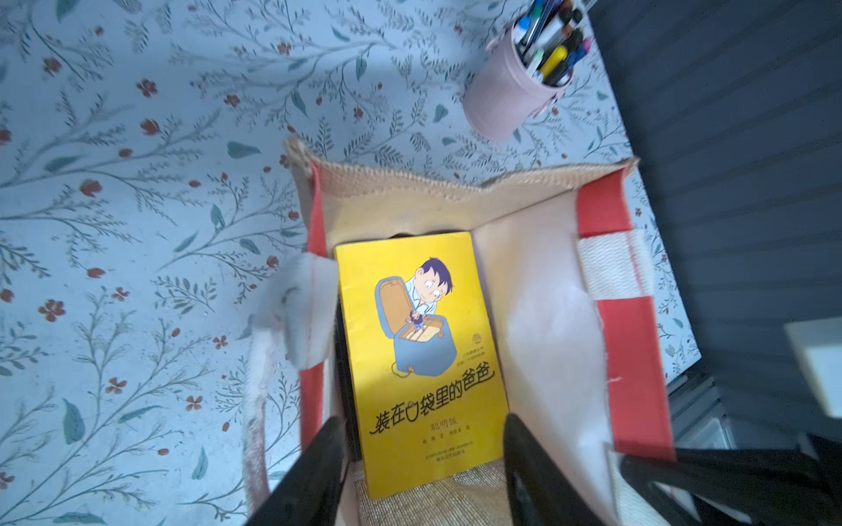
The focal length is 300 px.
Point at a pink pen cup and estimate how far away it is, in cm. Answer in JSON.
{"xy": [507, 97], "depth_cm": 36.7}
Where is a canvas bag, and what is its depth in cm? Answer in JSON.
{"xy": [557, 239], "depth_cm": 21.3}
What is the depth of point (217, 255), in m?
0.30
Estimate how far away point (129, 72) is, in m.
0.29
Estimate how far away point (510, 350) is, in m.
0.26
